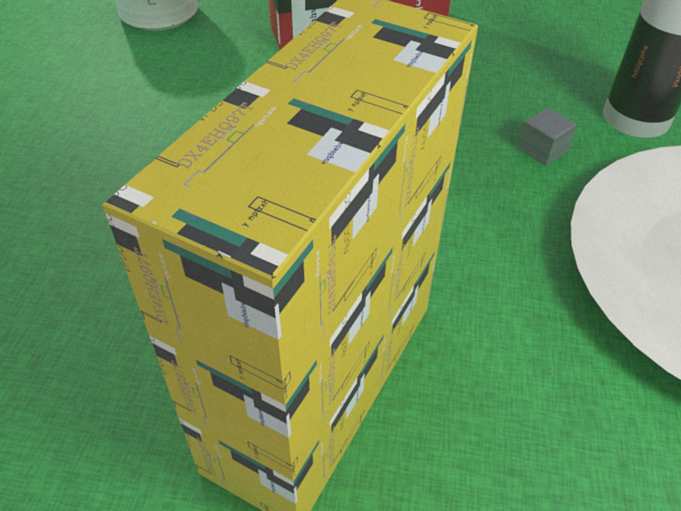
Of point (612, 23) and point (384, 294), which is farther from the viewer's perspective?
point (612, 23)

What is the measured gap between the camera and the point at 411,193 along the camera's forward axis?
0.282m

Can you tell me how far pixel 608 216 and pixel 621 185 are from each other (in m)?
0.035

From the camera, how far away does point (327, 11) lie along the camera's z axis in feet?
0.928

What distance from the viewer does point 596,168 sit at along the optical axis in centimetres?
52.2

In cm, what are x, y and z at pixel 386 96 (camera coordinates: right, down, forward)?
(1.7, -5.9, 24.1)

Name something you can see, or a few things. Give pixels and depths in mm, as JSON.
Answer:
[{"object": "box", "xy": [298, 243], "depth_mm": 191}]

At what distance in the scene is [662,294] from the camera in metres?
0.431

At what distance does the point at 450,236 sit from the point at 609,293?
113 mm

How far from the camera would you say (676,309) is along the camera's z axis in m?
0.423

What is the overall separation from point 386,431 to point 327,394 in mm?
100

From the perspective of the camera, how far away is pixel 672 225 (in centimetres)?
47.5

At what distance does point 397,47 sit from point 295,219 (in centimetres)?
10.5

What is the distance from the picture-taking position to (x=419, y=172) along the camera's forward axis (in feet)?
0.922

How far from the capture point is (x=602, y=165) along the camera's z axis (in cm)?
52.4

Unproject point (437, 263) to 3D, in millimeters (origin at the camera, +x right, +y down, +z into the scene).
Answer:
(67, 6, 453)

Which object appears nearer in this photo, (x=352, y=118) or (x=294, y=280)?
(x=294, y=280)

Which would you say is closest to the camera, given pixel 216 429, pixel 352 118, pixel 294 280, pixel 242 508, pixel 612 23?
pixel 294 280
